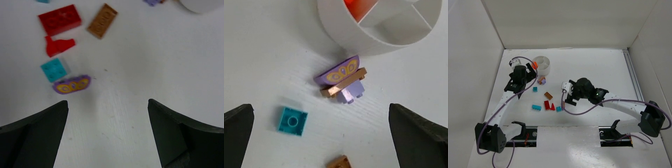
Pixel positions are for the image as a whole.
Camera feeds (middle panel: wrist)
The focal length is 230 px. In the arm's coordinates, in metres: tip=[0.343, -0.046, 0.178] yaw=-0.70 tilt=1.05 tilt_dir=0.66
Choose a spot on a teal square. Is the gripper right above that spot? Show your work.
Teal square: at (292, 120)
Where the gripper would land: (284, 110)
Offset right in the picture ≈ 0.012 m
Offset up in the picture ≈ -0.012 m
Picture right, in the arm's axes = (cos(yaw), sin(yaw)) = (cos(-0.70), sin(-0.70)) = (0.765, -0.644)
Picture up, in the arm's axes = (-sin(yaw), cos(yaw)) = (0.644, 0.765)
Move = offset right × picture right + offset up × picture up = 0.012 × (0.765, -0.644) + (-0.012) × (0.644, 0.765) = (0.001, -0.017) m
Target = tip + move = (0.343, -0.046) + (0.001, -0.017) = (0.344, -0.063) m
Distance to move = √(0.001² + (-0.017)²) = 0.017 m
Lined up (within 0.02 m)? 0.017 < 0.02, so yes
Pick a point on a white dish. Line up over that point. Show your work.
White dish: at (335, 28)
Where the gripper would land: (284, 110)
Offset right in the picture ≈ 0.055 m
Offset up in the picture ≈ 0.099 m
Picture right, in the arm's axes = (cos(yaw), sin(yaw)) = (cos(-0.70), sin(-0.70)) = (0.765, -0.644)
Picture up, in the arm's axes = (-sin(yaw), cos(yaw)) = (0.644, 0.765)
Move = offset right × picture right + offset up × picture up = 0.055 × (0.765, -0.644) + 0.099 × (0.644, 0.765) = (0.106, 0.040) m
Target = tip + move = (0.343, -0.046) + (0.106, 0.040) = (0.449, -0.006) m
Distance to move = √(0.106² + 0.040²) = 0.113 m
Lined up already (within 0.02 m)? 0.113 ≥ 0.02, so no
